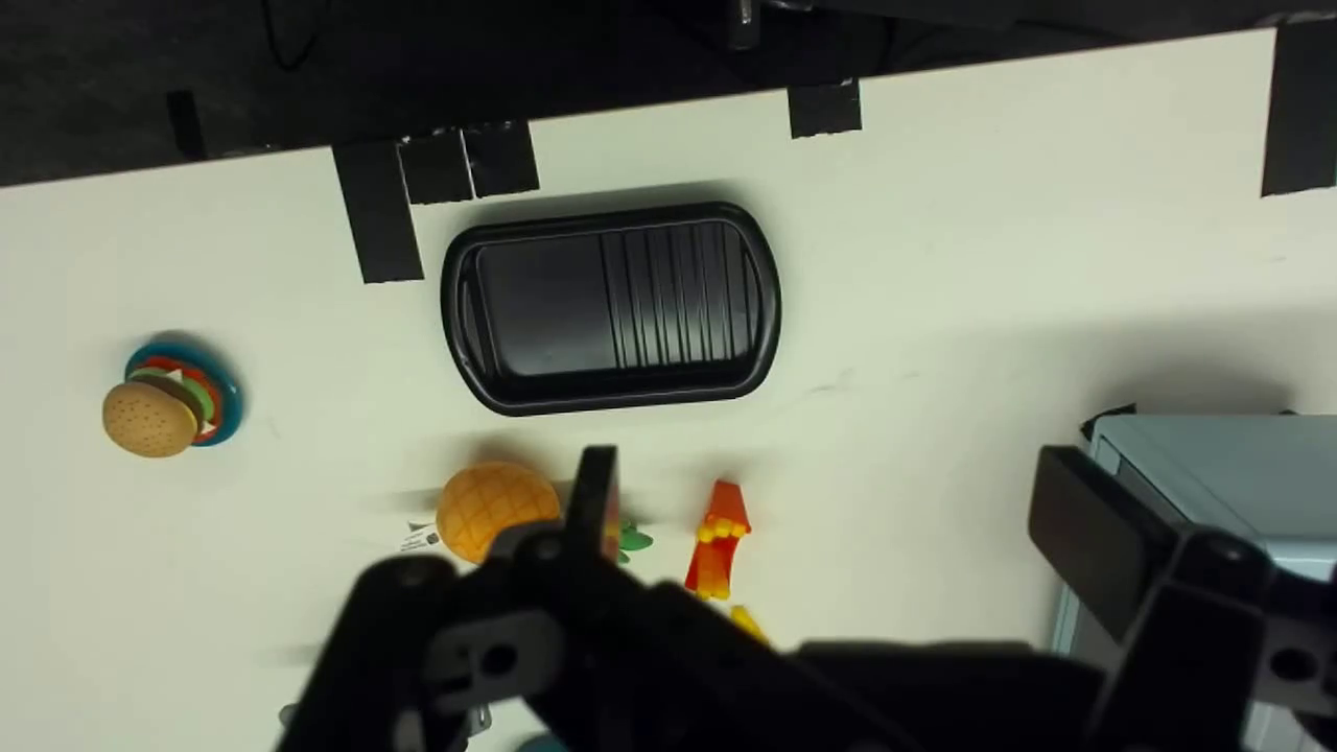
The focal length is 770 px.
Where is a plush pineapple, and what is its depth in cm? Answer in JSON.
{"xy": [498, 494], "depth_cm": 60.7}
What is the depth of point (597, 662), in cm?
9.7
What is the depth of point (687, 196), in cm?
57.0
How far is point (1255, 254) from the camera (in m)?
0.56
